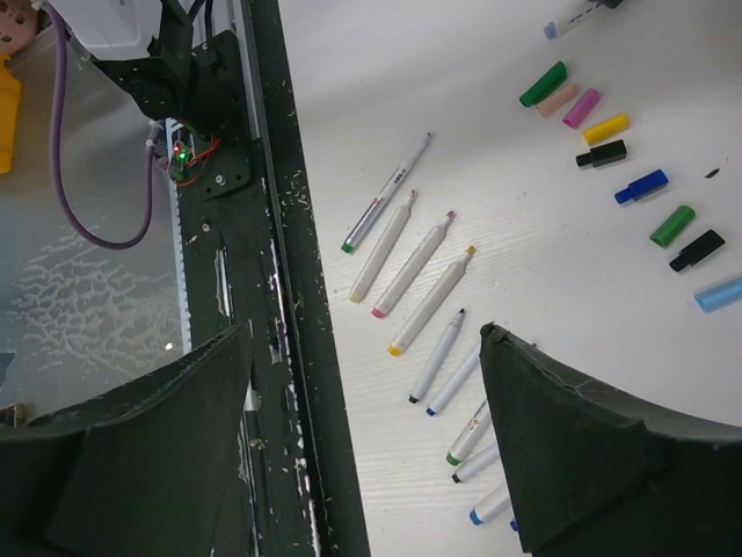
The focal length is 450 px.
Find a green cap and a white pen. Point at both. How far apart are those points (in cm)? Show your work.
Green cap: pixel (681, 217), depth ≈ 31.4 cm
White pen: pixel (434, 238), depth ≈ 38.2 cm
Offset across the image ≈ 16.4 cm
Depth offset = 38.2 − 31.4 = 6.8 cm
Distance = √(offset across the image² + depth offset²) = √(16.4² + 6.8²) = 17.8 cm
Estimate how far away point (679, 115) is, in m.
0.331
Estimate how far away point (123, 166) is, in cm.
56.0
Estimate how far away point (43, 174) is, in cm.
62.2
